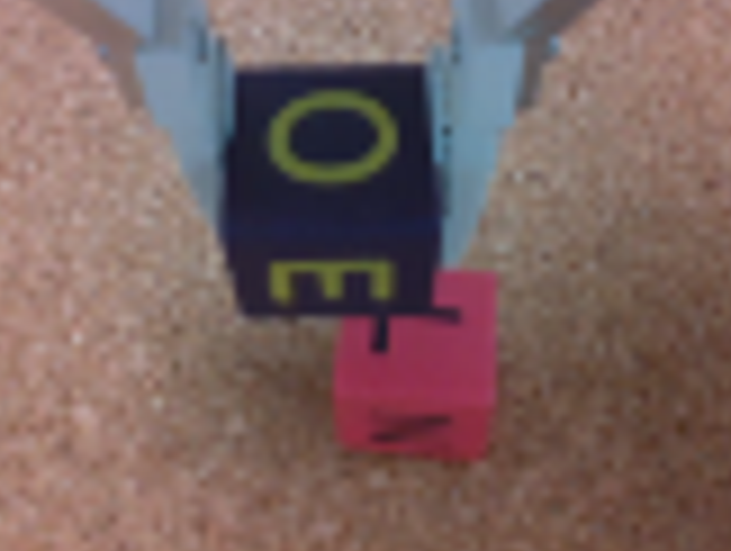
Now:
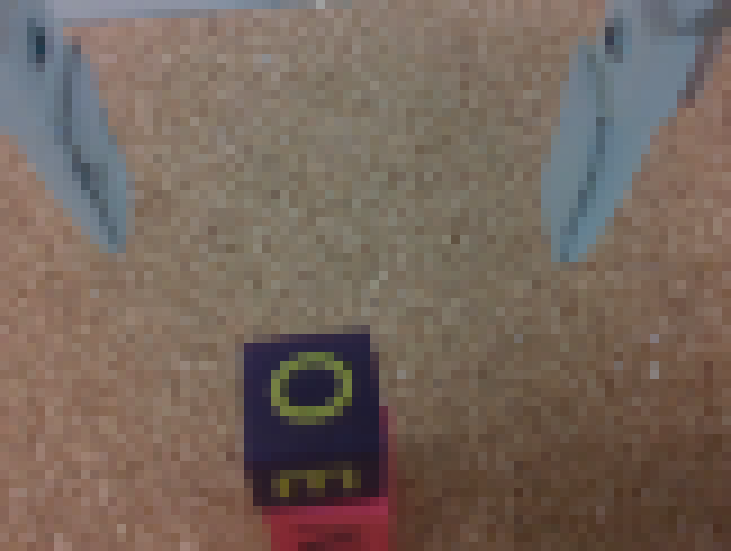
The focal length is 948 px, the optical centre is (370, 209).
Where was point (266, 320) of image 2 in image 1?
hidden
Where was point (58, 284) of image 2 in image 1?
[95, 120]
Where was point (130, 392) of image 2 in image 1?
[174, 247]
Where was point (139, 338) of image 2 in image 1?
[187, 186]
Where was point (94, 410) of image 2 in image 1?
[131, 265]
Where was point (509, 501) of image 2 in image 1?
[631, 401]
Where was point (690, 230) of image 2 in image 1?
out of view
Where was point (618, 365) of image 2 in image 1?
out of view
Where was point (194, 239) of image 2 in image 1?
hidden
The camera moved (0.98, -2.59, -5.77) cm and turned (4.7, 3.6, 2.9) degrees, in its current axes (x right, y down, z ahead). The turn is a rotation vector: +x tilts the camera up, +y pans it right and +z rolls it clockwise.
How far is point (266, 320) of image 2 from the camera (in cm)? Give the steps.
In image 1: hidden, so can't triangulate
Depth by eye: about 33.4 cm
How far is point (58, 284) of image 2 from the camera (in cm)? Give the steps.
In image 1: (95, 120)
Lens distortion: small
With the camera's turn undone = (95, 120) rotated by (-4.7, -3.6, -2.9) degrees = (28, 213)
Parallax in y = 213 - 284 = -71 px
Pixels from centre = 213 - 209 = 4 px
Depth = (focal length * move down - pixels from centre * move ahead) / parallax = (948 * (-2.59) - 4 * (-5.77)) / (-71) = (-2455.32 - (-23.08)) / (-71) = -2432.24 / (-71) = 34.3 cm
